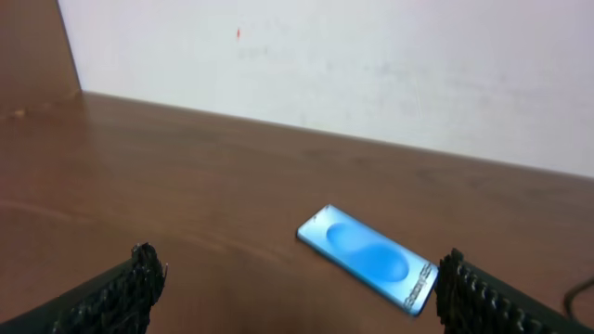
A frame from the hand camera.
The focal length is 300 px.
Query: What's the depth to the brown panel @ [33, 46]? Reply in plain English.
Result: The brown panel @ [33, 46] is at a depth of 545 millimeters.
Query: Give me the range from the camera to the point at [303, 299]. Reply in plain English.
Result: The camera is separated from the point at [303, 299] by 295 millimeters.
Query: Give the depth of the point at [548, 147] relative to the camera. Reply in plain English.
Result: Along the camera's viewing axis, the point at [548, 147] is 586 millimeters out.
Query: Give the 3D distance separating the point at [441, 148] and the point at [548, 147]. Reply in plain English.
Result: In the real scene, the point at [441, 148] and the point at [548, 147] are separated by 202 millimeters, point to point.
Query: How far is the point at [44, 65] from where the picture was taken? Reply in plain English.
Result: The point at [44, 65] appears at a camera distance of 569 millimeters.
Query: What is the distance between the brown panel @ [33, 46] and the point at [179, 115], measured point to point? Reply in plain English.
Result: distance from the brown panel @ [33, 46] to the point at [179, 115] is roughly 275 millimeters
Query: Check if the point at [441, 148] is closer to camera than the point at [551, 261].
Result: no
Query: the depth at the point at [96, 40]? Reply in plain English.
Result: The estimated depth of the point at [96, 40] from the camera is 595 millimeters.
